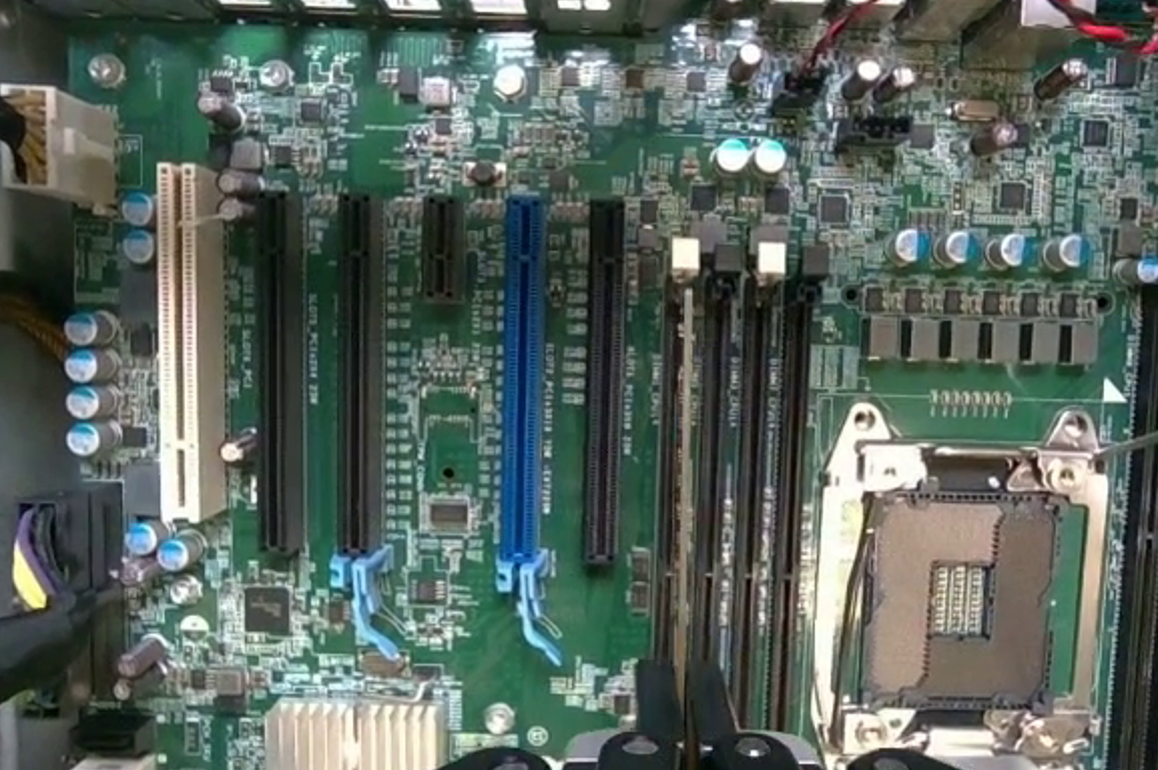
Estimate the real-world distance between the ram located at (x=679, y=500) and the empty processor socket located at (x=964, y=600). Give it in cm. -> 8.1 cm
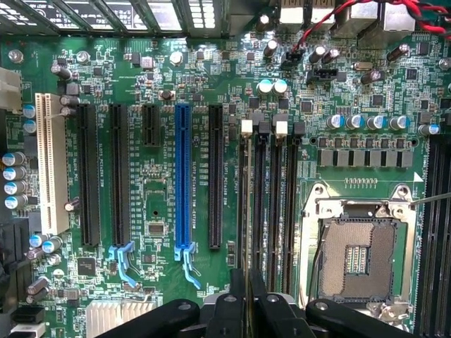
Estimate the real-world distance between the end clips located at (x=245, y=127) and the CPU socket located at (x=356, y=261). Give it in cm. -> 11.9 cm
